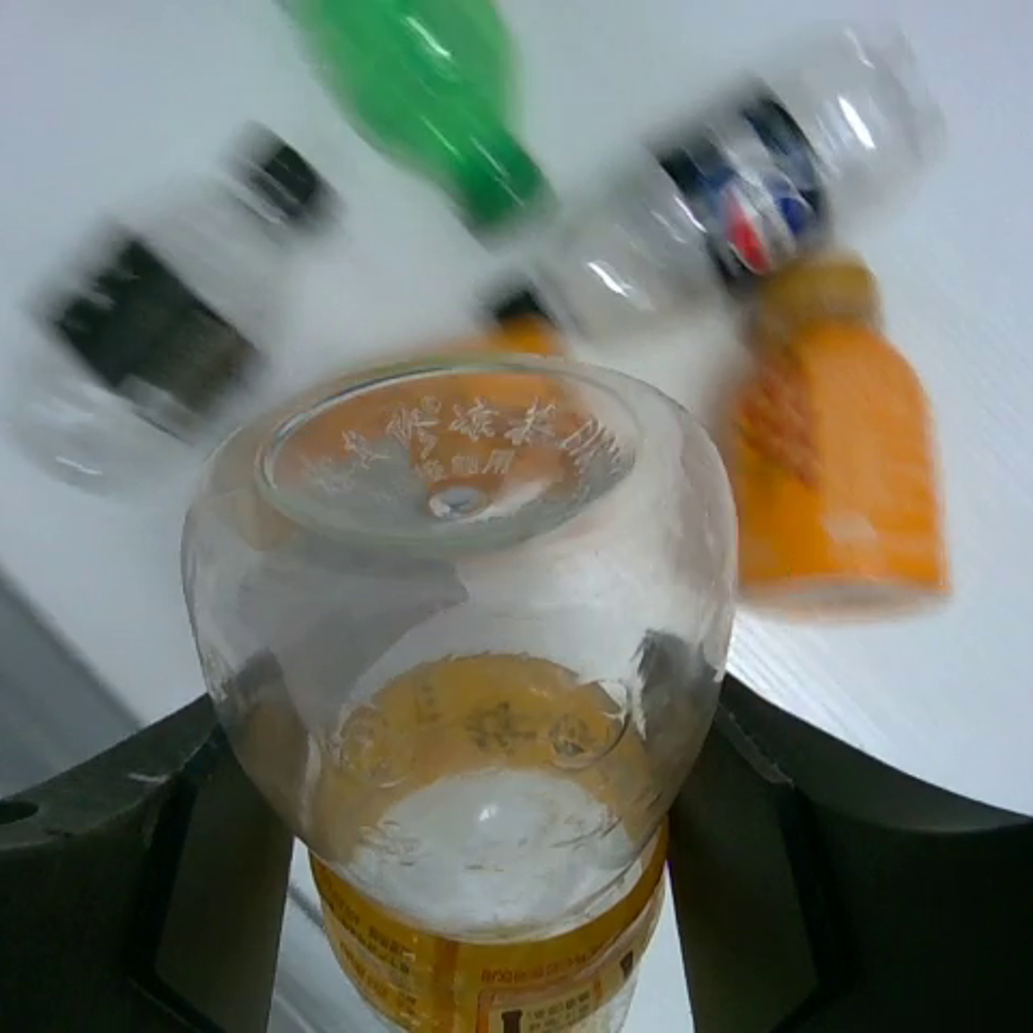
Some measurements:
the dark blue label seen at <747, 177> z distance from camera (centimeters)	26.2
the dark blue label seen at <747, 177> aperture needed (centimeters)	3.9
estimated depth of the green bottle (centimeters)	28.7
